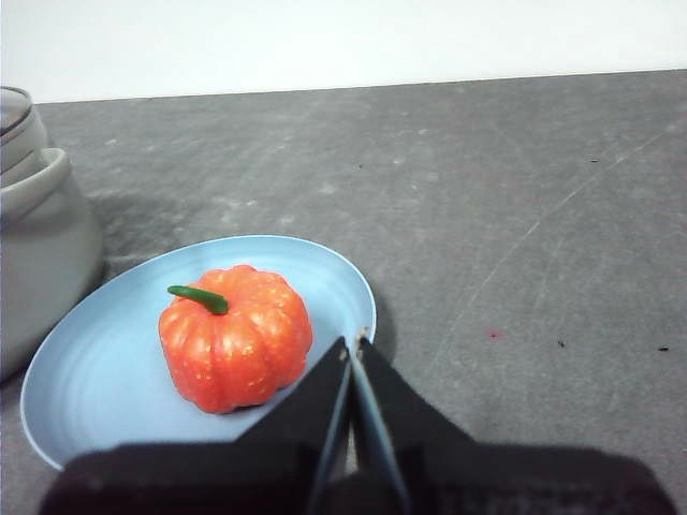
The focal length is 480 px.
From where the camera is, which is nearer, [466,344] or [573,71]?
[466,344]

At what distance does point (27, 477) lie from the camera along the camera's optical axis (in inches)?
9.63

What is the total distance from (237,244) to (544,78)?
52.3 centimetres

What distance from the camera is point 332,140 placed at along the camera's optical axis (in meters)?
0.573

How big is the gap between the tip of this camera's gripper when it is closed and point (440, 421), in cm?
5.0

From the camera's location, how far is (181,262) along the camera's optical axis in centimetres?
35.9

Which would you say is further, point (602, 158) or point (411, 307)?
point (602, 158)

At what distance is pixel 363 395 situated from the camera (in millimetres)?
100

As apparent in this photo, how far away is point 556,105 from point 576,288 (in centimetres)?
34.6

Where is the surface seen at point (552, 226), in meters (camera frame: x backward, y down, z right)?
(-0.372, -0.022, 0.153)

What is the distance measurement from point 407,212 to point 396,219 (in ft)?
0.043

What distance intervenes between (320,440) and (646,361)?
24.6cm

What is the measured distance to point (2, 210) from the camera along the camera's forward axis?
24.2 cm

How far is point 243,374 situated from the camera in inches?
9.24

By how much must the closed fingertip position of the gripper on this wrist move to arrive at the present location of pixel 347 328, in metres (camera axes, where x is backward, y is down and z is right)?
(-0.165, 0.019, -0.003)

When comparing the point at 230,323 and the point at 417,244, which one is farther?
the point at 417,244

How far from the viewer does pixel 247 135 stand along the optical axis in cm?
62.1

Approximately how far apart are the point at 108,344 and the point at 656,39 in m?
0.717

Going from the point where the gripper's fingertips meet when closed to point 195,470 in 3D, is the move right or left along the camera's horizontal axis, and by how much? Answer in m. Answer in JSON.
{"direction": "left", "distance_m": 0.017}

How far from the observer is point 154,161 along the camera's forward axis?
1.912ft

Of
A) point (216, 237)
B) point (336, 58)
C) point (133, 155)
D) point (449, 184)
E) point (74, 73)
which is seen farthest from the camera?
point (74, 73)

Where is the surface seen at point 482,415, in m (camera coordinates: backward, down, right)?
(-0.245, 0.081, 0.066)

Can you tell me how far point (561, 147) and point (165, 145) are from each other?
0.471 metres

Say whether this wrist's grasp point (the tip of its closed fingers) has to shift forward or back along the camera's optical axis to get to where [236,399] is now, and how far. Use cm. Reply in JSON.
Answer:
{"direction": "forward", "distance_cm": 10.9}

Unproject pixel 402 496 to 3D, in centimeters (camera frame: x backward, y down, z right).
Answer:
(-7.1, 3.5, 0.7)

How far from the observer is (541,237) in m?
0.362

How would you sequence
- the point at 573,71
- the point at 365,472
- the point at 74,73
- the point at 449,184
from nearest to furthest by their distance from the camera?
the point at 365,472
the point at 449,184
the point at 573,71
the point at 74,73
